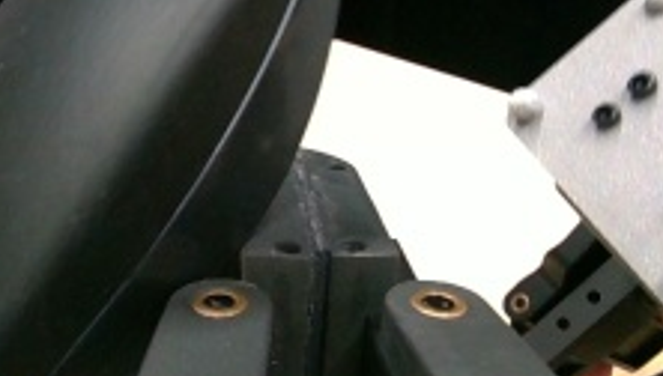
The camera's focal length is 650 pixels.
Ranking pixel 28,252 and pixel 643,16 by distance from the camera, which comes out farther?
pixel 643,16
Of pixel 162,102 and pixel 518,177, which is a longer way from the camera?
pixel 518,177
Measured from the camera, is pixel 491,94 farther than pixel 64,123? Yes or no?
Yes.
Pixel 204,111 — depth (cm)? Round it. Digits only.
8
